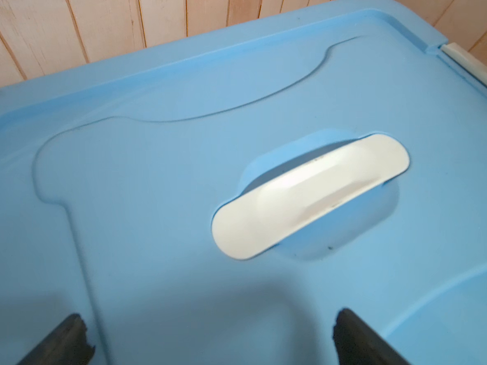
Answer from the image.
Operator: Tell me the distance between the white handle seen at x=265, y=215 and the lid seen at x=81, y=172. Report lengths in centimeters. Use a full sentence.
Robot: The vector from the white handle seen at x=265, y=215 to the lid seen at x=81, y=172 has a length of 8.8 centimeters.
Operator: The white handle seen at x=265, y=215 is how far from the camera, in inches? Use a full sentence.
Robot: Measured from the camera, the white handle seen at x=265, y=215 is 4.9 inches away.
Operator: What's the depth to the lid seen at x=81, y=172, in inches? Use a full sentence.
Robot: From the viewpoint of this photo, the lid seen at x=81, y=172 is 5.2 inches away.
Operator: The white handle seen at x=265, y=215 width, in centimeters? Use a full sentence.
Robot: The white handle seen at x=265, y=215 is roughly 2.5 centimeters across.
